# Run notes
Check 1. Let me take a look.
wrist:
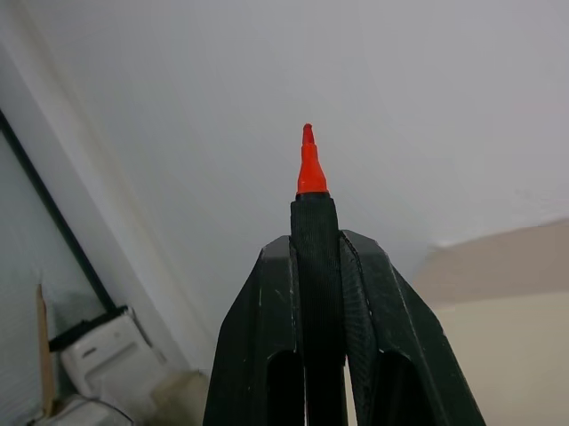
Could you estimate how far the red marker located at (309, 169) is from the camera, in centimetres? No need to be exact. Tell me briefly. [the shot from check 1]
10 cm from the camera.

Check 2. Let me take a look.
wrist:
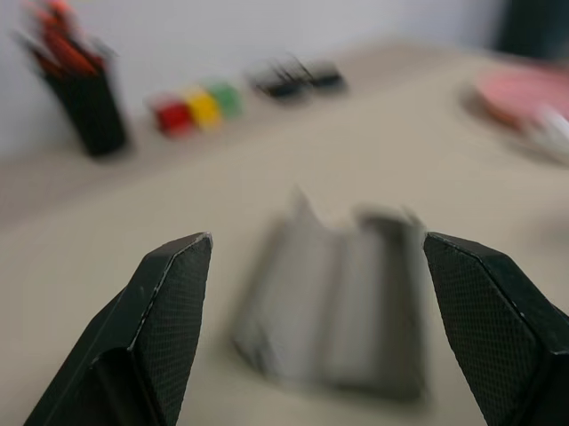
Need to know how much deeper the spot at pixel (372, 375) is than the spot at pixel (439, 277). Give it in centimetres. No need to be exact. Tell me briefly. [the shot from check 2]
11 cm, approximately.

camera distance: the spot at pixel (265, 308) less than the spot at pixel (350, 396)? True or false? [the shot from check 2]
False

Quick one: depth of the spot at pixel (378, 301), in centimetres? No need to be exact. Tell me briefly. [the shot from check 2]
25 cm, roughly.

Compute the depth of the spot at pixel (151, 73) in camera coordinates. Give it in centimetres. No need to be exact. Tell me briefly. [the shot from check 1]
Maybe 84 cm.

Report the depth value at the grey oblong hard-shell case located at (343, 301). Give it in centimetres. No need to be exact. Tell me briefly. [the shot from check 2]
Looks like 25 cm.

